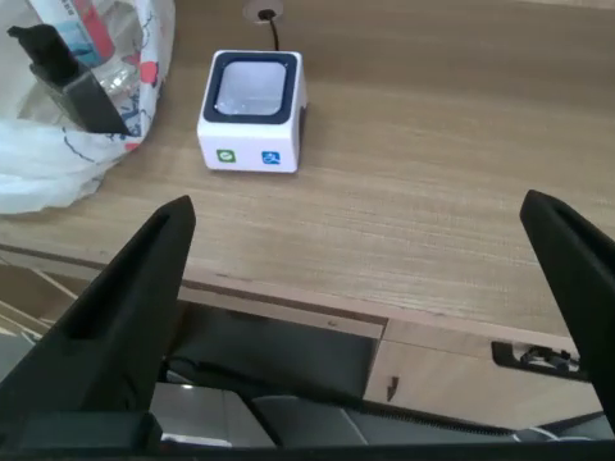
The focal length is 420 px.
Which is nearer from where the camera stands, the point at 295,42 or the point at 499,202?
the point at 499,202

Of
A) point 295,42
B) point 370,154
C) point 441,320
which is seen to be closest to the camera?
point 441,320

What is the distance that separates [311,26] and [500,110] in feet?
0.87

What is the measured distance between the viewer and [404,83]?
0.49 m

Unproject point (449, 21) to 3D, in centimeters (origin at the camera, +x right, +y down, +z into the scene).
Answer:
(19.0, -28.1, 55.1)

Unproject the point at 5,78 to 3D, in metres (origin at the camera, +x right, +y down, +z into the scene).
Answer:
(-0.343, -0.173, 0.485)

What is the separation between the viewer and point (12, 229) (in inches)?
15.99

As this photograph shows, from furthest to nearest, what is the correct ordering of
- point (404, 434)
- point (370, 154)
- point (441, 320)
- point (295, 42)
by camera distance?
point (404, 434), point (295, 42), point (370, 154), point (441, 320)

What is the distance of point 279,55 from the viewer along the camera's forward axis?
42.3cm

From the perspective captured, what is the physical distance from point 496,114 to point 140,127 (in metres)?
0.39

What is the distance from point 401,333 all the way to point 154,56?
1.328 feet

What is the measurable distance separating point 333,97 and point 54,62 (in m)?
0.28

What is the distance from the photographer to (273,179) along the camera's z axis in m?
0.42

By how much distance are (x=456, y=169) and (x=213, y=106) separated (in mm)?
252

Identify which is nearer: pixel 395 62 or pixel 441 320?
pixel 441 320

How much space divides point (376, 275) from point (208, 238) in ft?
0.52

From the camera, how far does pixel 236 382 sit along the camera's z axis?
981 millimetres

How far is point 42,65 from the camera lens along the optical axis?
37.9 cm

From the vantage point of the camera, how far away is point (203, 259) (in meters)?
0.38

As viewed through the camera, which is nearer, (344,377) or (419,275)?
(419,275)

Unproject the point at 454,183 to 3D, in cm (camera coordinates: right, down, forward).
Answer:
(14.9, -4.8, 41.9)

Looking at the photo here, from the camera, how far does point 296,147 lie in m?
0.42

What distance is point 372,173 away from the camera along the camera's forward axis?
42.7cm
